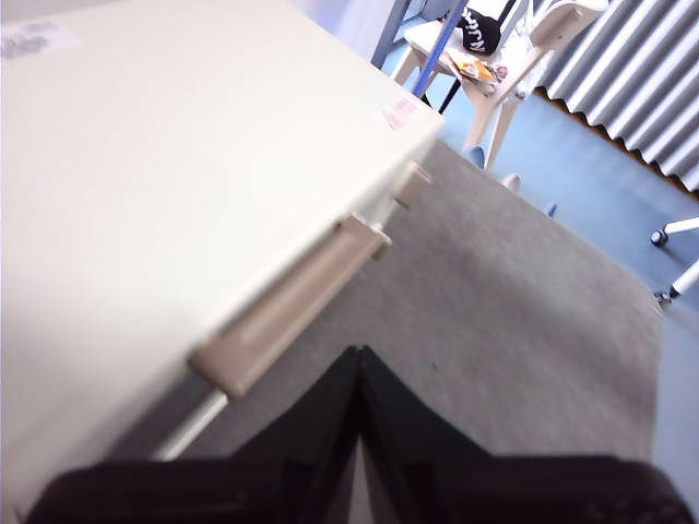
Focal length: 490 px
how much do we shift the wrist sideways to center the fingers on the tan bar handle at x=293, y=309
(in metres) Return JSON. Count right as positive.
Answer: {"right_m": -0.034}
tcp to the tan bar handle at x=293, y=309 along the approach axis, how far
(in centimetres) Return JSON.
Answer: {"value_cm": 12.3}
